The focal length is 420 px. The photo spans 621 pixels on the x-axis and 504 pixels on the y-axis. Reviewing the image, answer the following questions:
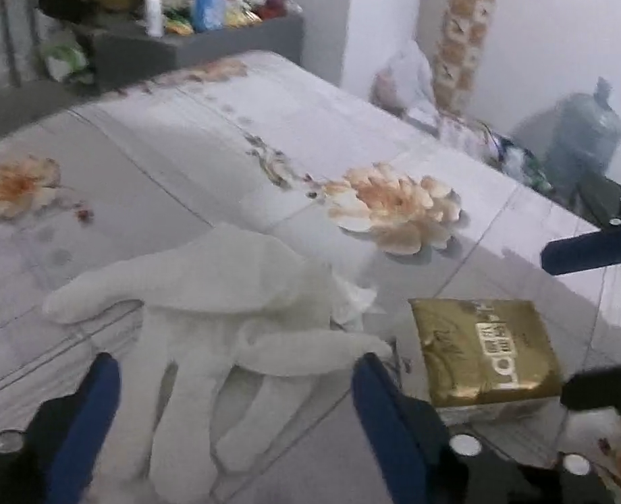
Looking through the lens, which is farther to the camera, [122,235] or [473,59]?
[473,59]

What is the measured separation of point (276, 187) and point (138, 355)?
16.0 centimetres

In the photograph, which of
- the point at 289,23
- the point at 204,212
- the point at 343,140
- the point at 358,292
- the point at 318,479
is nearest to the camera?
the point at 318,479

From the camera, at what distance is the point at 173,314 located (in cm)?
20.3

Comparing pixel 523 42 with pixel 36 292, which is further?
pixel 523 42

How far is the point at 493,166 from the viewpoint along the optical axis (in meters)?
1.41

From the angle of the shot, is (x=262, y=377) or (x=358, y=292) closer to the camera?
(x=262, y=377)

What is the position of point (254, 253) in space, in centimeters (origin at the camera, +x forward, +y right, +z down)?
(24.2, -3.2, 0.1)

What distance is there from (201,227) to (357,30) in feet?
4.38

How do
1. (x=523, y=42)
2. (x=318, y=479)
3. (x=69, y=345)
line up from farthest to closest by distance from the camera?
(x=523, y=42) > (x=69, y=345) > (x=318, y=479)

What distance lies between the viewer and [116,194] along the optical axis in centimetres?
26.6

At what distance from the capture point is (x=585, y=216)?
1.11 meters

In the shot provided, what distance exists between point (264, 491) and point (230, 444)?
0.03 meters

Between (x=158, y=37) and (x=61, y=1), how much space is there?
2.917 feet

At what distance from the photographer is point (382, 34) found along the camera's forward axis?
1441 millimetres

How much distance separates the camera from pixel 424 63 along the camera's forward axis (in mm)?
1542

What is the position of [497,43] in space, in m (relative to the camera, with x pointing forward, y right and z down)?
(1.457, 0.816, -0.850)

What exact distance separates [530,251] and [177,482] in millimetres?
283

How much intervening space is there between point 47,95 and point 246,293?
205.0 cm

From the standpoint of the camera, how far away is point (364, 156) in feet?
1.15

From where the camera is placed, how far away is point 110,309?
7.81 inches

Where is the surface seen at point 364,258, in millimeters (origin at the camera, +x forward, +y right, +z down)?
(257, 34, 4)

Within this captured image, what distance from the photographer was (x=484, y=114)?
1678mm
